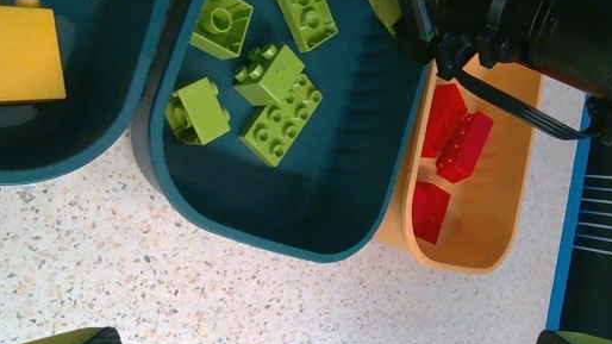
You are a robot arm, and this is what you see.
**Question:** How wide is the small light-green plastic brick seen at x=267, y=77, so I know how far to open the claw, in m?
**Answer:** 0.03 m

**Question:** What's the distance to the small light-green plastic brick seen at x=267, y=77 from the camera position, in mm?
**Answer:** 274 mm

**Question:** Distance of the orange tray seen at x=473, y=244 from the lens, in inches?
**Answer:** 17 in

